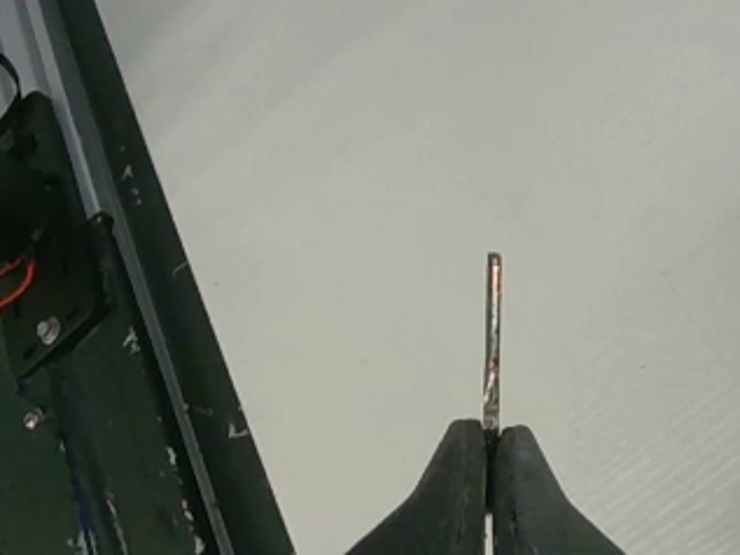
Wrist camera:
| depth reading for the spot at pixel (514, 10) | 43.0 cm. |
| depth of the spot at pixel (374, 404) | 39.4 cm. |
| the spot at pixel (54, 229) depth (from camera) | 55.7 cm. |
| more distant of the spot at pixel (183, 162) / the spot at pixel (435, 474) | The spot at pixel (183, 162). |
